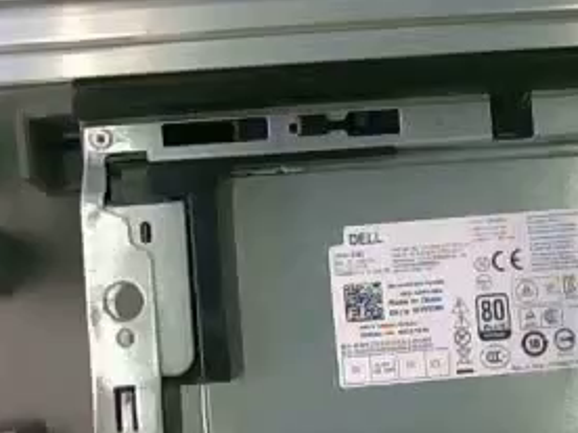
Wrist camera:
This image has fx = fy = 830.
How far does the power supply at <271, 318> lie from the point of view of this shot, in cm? 21.7 centimeters
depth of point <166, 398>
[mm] 205 millimeters
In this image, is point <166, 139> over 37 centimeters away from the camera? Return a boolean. false
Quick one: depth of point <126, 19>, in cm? 39.2 centimeters
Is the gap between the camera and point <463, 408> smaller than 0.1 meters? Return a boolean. false
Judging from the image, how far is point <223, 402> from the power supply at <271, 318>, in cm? 2.5 centimeters
